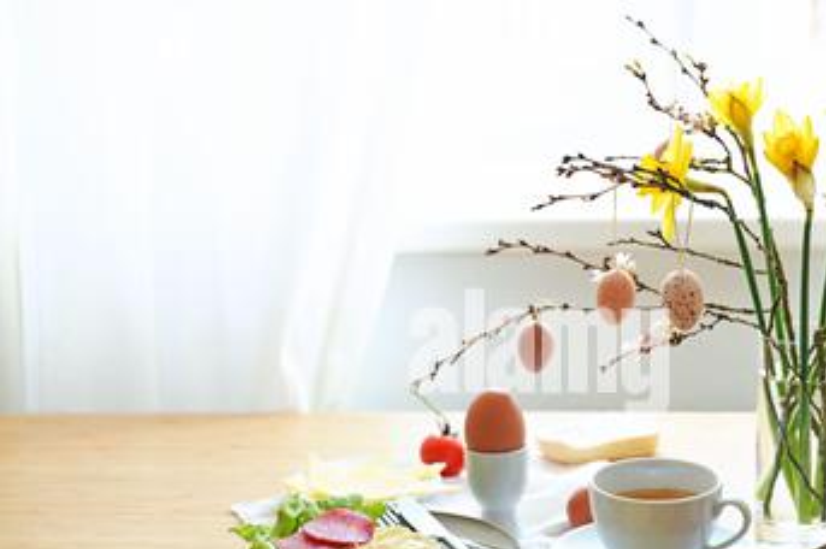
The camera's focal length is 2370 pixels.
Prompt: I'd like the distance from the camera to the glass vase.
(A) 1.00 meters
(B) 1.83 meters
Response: B

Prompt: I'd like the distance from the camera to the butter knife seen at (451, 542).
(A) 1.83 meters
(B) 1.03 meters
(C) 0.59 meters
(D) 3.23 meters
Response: A

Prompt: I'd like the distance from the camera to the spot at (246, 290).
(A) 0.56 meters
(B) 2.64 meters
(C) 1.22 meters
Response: B

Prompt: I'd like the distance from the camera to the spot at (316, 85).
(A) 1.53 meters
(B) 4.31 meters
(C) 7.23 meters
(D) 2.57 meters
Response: D

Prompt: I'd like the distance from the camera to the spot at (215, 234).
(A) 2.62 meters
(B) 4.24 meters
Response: A

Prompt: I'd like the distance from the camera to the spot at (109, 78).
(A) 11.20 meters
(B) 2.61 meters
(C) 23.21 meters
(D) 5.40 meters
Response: B

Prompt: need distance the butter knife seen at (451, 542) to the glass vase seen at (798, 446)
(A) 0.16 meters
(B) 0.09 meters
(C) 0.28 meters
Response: C

